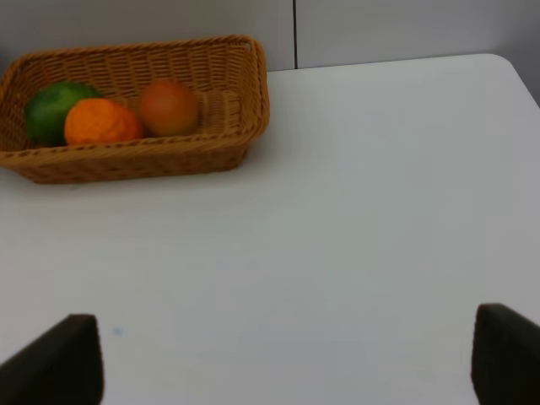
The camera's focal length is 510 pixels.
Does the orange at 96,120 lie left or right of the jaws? For the orange at 96,120, it's left.
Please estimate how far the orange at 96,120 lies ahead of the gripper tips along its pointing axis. 39.0 cm from the fingertips.
